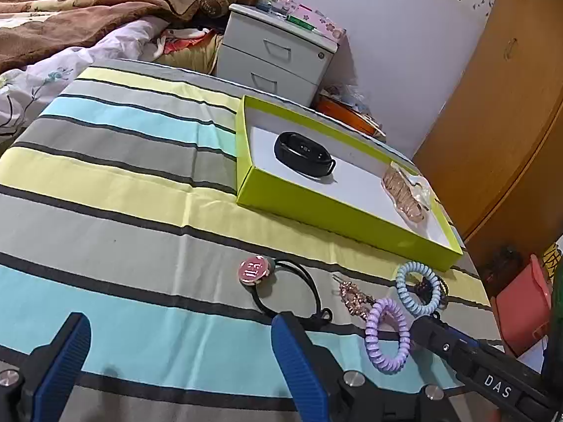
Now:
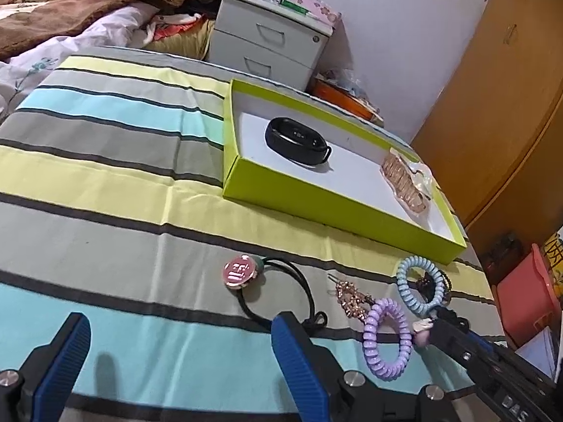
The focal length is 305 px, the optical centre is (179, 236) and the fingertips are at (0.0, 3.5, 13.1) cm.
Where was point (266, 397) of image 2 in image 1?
[279, 382]
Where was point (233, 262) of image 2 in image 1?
[248, 261]
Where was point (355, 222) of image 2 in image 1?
[358, 229]
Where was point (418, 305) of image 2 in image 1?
[416, 307]
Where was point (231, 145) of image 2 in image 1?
[244, 156]
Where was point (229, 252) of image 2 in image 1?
[243, 253]
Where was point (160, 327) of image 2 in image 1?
[183, 317]
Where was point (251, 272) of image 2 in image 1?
[264, 271]
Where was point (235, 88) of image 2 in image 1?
[247, 103]
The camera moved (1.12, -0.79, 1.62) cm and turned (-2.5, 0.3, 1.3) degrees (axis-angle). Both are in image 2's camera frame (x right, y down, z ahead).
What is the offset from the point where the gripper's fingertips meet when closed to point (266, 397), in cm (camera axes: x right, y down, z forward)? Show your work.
Match in image 1: (279, 382)
Lens distortion: significant, but it mostly cancels in the depth
Without the rotation = (279, 382) rotated by (2.5, -0.3, -1.3) degrees = (278, 364)
Parallax in y = 364 − 397 = -33 px
Pixels from centre = 364 − 236 = 128 px
Depth = (focal length × move down − pixels from centre × move ahead) ÷ parallax = (305 × (-0.79) − 128 × 1.62) ÷ (-33) = (-240.95 − 207.36) ÷ (-33) = -448.31 ÷ (-33) = 13.6 cm
Right of the camera ≈ 4.5 cm
Down from the camera ≈ 8.2 cm
Offset = (right, down, depth) − fingertips = (4.5, 8.2, 13.6) − (0.0, 3.5, 13.1) = (4.5, 4.7, 0.5) cm
Is that point where the fingertips would close? no
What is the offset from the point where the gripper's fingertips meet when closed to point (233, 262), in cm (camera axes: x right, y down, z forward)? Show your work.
Match in image 1: (248, 261)
Lens distortion: small
Without the rotation = (248, 261) rotated by (2.5, -0.3, -1.3) degrees = (247, 246)
Parallax in y = 246 − 262 = -16 px
Pixels from centre = 246 − 236 = 10 px
Depth = (focal length × move down − pixels from centre × move ahead) ÷ parallax = (305 × (-0.79) − 10 × 1.62) ÷ (-16) = (-240.95 − 16.2) ÷ (-16) = -257.15 ÷ (-16) = 16.1 cm
Right of the camera = (x − centre x) × depth ÷ focal length = (233 − 179) × 16.1 ÷ 305 = 2.9 cm
Down from the camera = (y − centre y) × depth ÷ focal length = (262 − 236) × 16.1 ÷ 305 = 1.4 cm
Offset = (right, down, depth) − fingertips = (2.9, 1.4, 16.1) − (0.0, 3.5, 13.1) = (2.9, -2.1, 3.0) cm
Is that point where the fingertips would close? no
